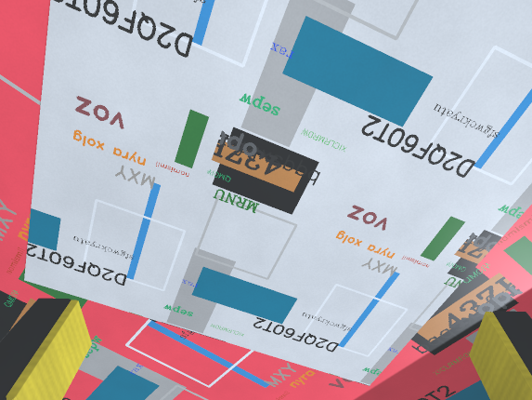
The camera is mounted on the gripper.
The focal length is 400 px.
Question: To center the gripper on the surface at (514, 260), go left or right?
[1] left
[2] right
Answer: [2]

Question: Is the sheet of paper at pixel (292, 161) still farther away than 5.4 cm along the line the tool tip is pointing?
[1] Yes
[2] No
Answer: [1]

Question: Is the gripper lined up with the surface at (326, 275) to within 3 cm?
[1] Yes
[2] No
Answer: [2]

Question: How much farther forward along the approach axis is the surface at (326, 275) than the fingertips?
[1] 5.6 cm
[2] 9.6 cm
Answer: [2]

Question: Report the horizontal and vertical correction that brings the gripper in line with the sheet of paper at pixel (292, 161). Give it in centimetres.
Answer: 0.4 cm right / 0.3 cm up

